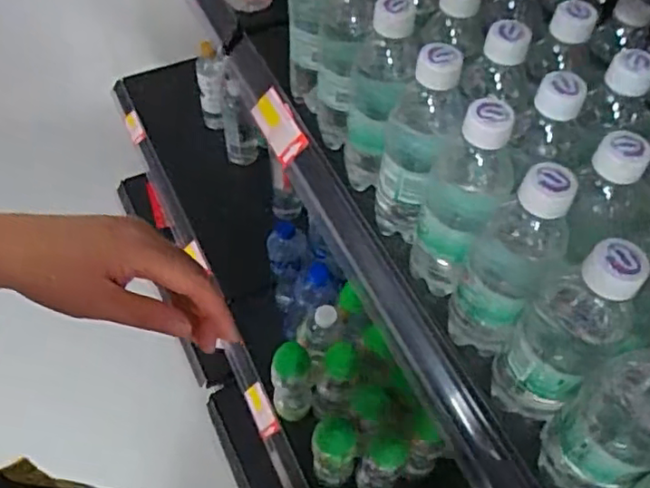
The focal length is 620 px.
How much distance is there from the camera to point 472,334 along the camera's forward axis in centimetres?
48.3

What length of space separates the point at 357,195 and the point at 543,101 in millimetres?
222

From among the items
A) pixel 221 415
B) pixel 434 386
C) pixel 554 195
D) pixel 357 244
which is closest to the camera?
pixel 554 195

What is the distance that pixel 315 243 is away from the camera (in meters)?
1.06

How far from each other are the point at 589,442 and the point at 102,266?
1.051ft

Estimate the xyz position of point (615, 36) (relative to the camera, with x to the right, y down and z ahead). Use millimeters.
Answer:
(234, -167, 488)

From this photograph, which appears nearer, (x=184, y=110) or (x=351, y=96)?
(x=351, y=96)

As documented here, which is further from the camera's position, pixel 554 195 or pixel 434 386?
pixel 434 386

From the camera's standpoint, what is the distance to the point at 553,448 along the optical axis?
43.2 cm

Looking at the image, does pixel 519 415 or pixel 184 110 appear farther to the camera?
pixel 184 110

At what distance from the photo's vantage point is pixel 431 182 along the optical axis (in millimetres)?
471

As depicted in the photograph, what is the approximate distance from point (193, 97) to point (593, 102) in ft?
3.91

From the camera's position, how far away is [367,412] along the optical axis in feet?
2.92

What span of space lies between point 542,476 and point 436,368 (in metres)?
0.12

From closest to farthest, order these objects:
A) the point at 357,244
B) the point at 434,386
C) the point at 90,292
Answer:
the point at 90,292
the point at 434,386
the point at 357,244

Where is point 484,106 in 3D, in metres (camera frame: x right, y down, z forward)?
(0.101, -0.087, 0.388)

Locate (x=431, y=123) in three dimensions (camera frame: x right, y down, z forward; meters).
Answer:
(0.083, -0.094, 0.479)

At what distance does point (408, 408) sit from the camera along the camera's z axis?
2.888ft

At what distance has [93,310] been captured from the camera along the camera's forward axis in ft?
1.30

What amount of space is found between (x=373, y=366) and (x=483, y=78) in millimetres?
554

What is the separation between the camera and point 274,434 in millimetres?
1056

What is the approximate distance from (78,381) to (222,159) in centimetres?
63.6

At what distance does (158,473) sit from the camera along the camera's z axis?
4.774 feet
